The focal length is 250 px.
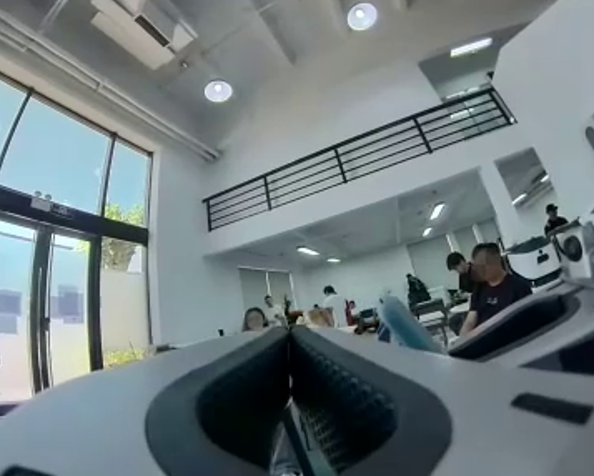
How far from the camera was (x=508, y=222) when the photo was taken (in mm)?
2869

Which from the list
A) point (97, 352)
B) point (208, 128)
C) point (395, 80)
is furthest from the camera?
point (208, 128)

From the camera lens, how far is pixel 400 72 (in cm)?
385.8

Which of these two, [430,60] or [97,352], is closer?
[97,352]

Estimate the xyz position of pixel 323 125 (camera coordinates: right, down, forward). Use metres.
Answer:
(0.505, -2.073, 4.347)

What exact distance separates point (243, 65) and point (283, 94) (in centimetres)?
103.4

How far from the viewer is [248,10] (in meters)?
3.32

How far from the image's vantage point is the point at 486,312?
1.50 meters

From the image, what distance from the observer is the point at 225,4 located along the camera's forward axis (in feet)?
10.18

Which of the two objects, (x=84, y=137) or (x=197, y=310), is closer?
(x=84, y=137)

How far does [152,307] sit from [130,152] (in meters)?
2.83

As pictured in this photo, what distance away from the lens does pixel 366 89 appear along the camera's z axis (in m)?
4.08

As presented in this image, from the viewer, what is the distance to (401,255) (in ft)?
24.19

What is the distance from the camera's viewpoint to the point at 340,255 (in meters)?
7.33

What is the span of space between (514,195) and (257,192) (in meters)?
6.82

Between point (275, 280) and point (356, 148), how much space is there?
14.918 ft

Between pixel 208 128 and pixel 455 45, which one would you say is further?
pixel 208 128

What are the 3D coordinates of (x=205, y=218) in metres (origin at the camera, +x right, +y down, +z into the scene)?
(-1.939, -0.387, 5.115)

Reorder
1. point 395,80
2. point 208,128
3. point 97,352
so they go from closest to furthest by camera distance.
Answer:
1. point 97,352
2. point 395,80
3. point 208,128

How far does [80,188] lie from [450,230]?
9118 mm

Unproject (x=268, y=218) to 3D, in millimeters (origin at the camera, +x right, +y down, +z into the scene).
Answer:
(-500, -336, 4400)

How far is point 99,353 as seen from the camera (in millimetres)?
2744

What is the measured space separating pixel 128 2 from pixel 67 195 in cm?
284.4
